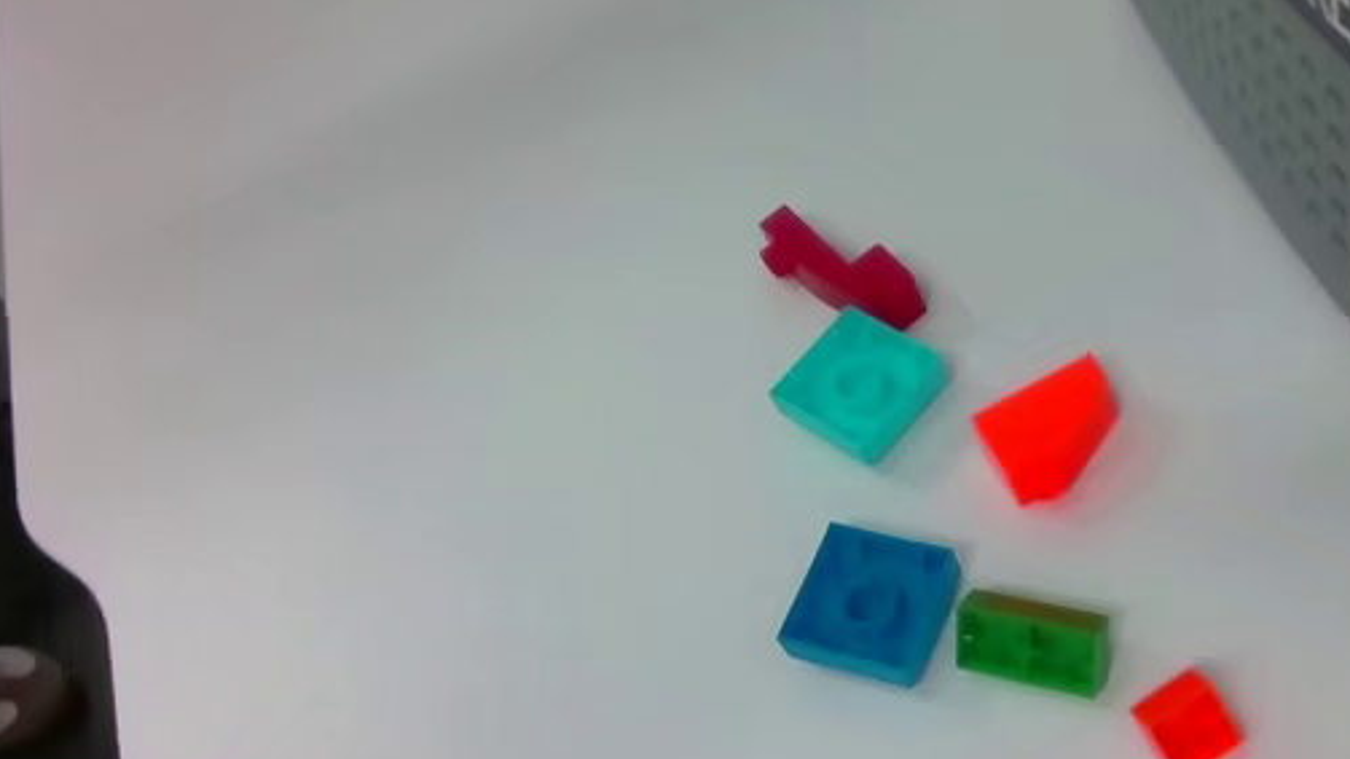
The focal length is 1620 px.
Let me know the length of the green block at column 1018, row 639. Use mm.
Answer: 34
